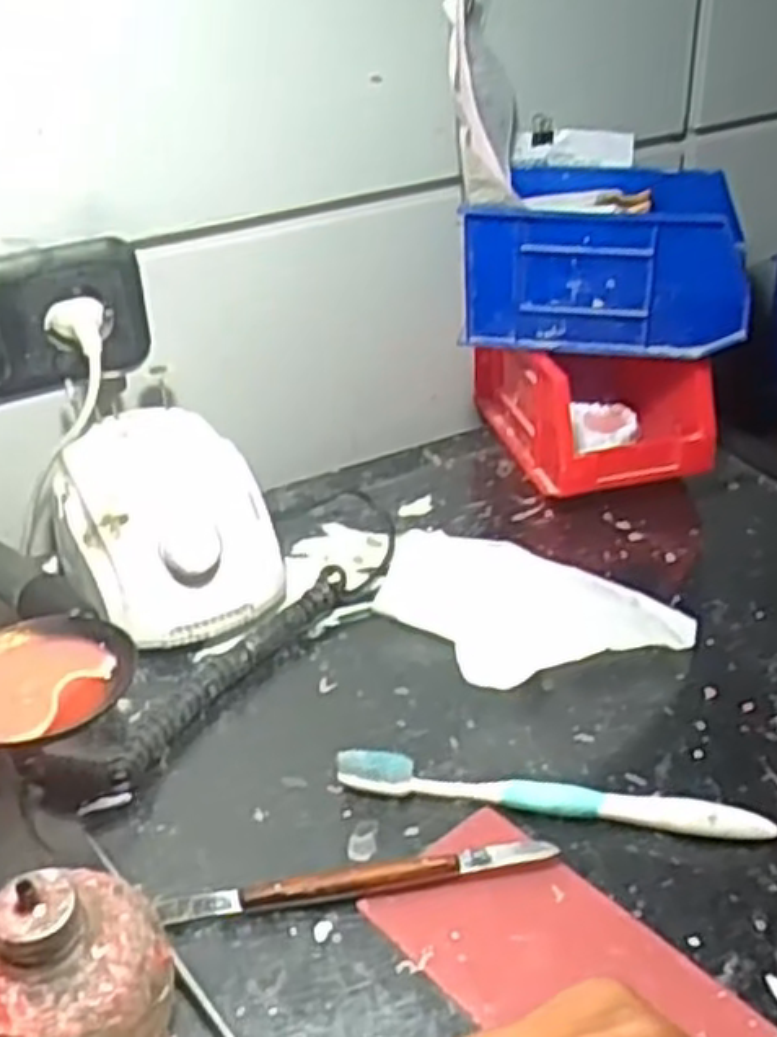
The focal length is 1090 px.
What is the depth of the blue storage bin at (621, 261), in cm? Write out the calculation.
Opposite edges: (462, 257), (746, 262)
True size across the view ≈ 17.4 cm
Apparent size = sqrt((746 - 462)^2 + (262 - 257)^2) = 284 px
Depth = focal length * true size / apparent size = 1090 * 17.4 / 284 = 66.8 cm
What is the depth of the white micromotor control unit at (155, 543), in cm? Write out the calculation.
Opposite edges: (169, 407), (169, 649)
True size across the view ≈ 13.5 cm
Apparent size = 649 - 407 = 242 px
Depth = focal length * true size / apparent size = 1090 * 13.5 / 242 = 60.8 cm
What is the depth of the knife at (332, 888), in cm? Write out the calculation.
Opposite edges: (159, 916), (557, 847)
True size across the view ≈ 16.4 cm
Apparent size = sqrt((557 - 159)^2 + (916 - 847)^2) = 404 px
Depth = focal length * true size / apparent size = 1090 * 16.4 / 404 = 44.2 cm
